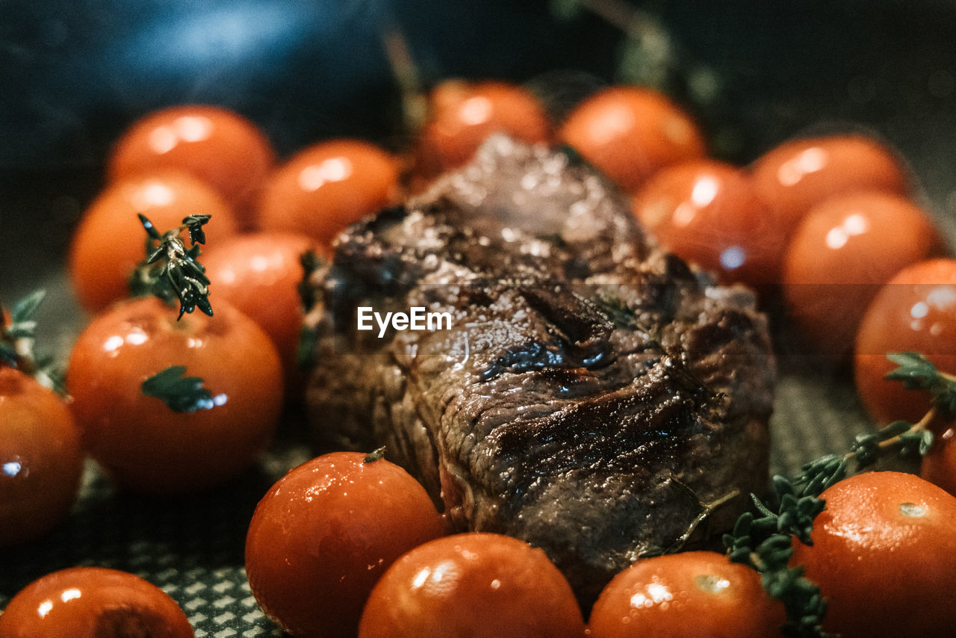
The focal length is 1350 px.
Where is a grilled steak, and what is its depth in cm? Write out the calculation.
Location: (545, 362)
Edge pixels: (338, 244), (759, 488)
Apparent size = sqrt((759 - 338)^2 + (488 - 244)^2) = 487 px
Physical size ≈ 6.9 cm
Depth = focal length * physical size / apparent size = 1350 * 6.9 / 487 = 19.1 cm
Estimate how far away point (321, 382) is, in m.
0.211
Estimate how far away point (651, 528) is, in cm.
17.5
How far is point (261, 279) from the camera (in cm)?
22.1
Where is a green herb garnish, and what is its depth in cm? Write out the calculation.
Location: (174, 266)
Edge pixels: (169, 231), (181, 317)
Apparent size = sqrt((181 - 169)^2 + (317 - 231)^2) = 87 px
Physical size ≈ 1.2 cm
Depth = focal length * physical size / apparent size = 1350 * 1.2 / 87 = 18.6 cm
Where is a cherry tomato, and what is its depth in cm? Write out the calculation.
Location: (152, 422)
Edge pixels: (68, 385), (280, 403)
Apparent size = sqrt((280 - 68)^2 + (403 - 385)^2) = 213 px
Physical size ≈ 3.1 cm
Depth = focal length * physical size / apparent size = 1350 * 3.1 / 213 = 19.6 cm
